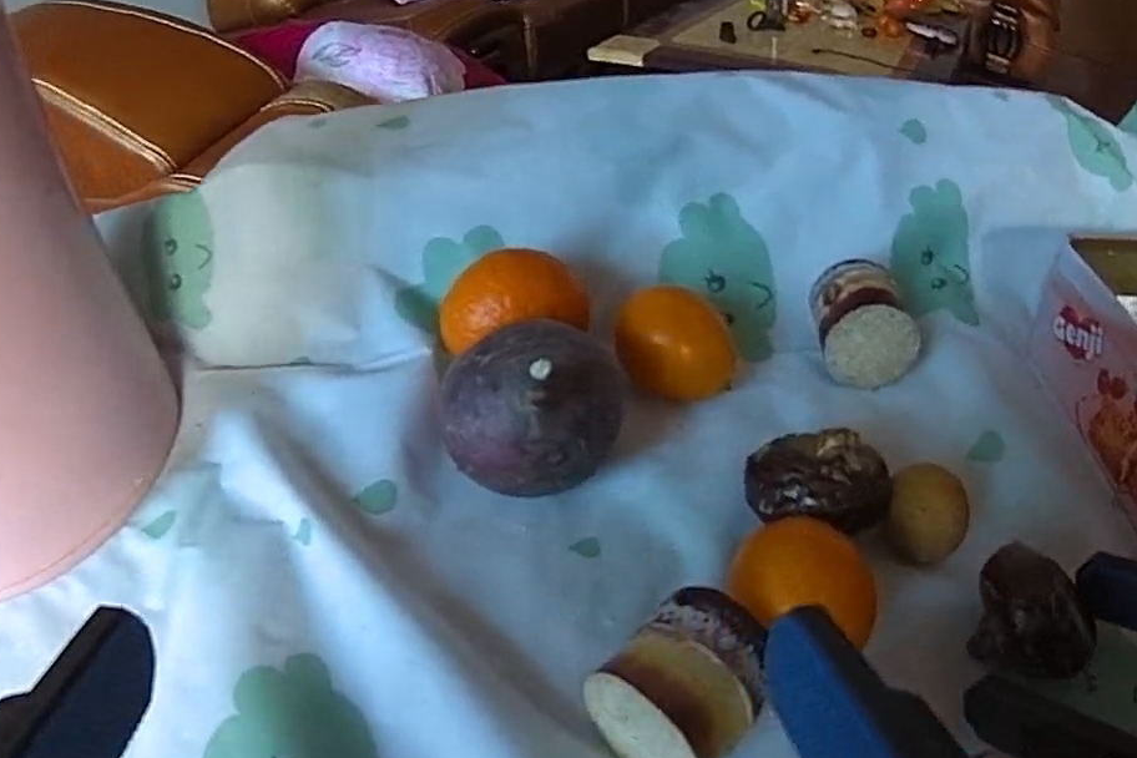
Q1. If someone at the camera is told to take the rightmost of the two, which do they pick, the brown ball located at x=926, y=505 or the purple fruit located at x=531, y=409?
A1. The brown ball.

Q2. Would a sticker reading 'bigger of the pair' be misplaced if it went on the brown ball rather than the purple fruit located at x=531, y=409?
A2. Yes.

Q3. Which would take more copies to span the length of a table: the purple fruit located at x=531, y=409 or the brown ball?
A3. The brown ball.

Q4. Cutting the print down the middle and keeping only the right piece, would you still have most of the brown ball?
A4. Yes.

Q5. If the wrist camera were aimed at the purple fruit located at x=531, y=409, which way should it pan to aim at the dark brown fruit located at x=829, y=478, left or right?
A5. Right.

